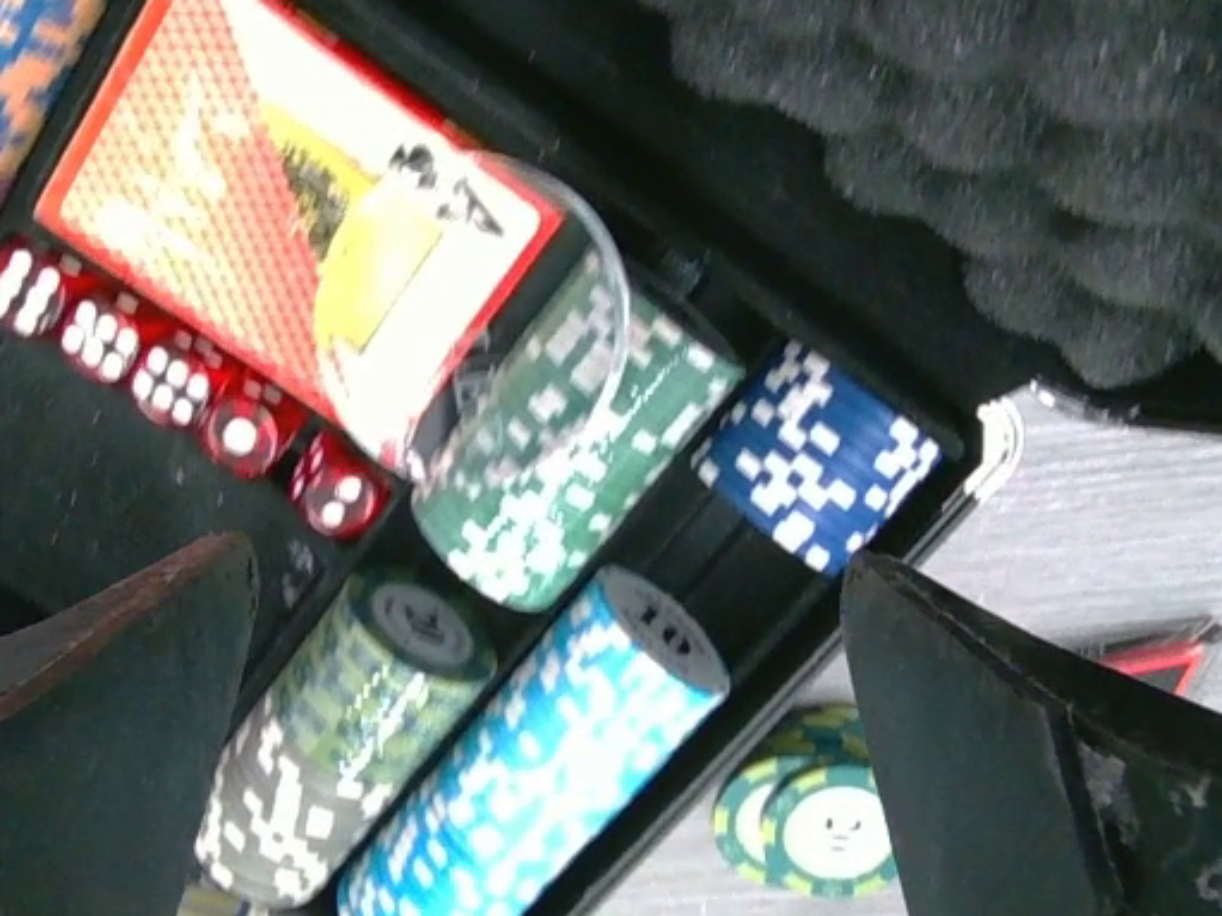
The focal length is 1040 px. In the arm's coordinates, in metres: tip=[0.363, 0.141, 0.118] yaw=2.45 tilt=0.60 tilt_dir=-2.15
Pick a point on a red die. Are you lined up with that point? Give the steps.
Red die: pixel (254, 424)
Going straight down, the gripper lands at: (566, 457)
Offset right in the picture ≈ -0.070 m
Offset up in the picture ≈ 0.000 m
Picture right, in the arm's axes = (cos(yaw), sin(yaw)) = (cos(2.45), sin(2.45)) = (-0.770, 0.638)
Picture up, in the arm's axes = (-sin(yaw), cos(yaw)) = (-0.638, -0.770)
Move = offset right × picture right + offset up × picture up = -0.070 × (-0.770, 0.638) + 0.000 × (-0.638, -0.770) = (0.054, -0.045) m
Target = tip + move = (0.363, 0.141) + (0.054, -0.045) = (0.417, 0.096) m
Distance to move = √(0.054² + (-0.045)²) = 0.070 m
Lined up (within 0.02 m)? 0.070 ≥ 0.02, so no
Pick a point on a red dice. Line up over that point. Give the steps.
Red dice: pixel (340, 486)
Going straight down, the gripper lands at: (566, 457)
Offset right in the picture ≈ -0.052 m
Offset up in the picture ≈ -0.014 m
Picture right, in the arm's axes = (cos(yaw), sin(yaw)) = (cos(2.45), sin(2.45)) = (-0.770, 0.638)
Picture up, in the arm's axes = (-sin(yaw), cos(yaw)) = (-0.638, -0.770)
Move = offset right × picture right + offset up × picture up = -0.052 × (-0.770, 0.638) + (-0.014) × (-0.638, -0.770) = (0.049, -0.022) m
Target = tip + move = (0.363, 0.141) + (0.049, -0.022) = (0.412, 0.119) m
Distance to move = √(0.049² + (-0.022)²) = 0.054 m
Lined up to begin with (within 0.02 m)? 0.054 ≥ 0.02, so no
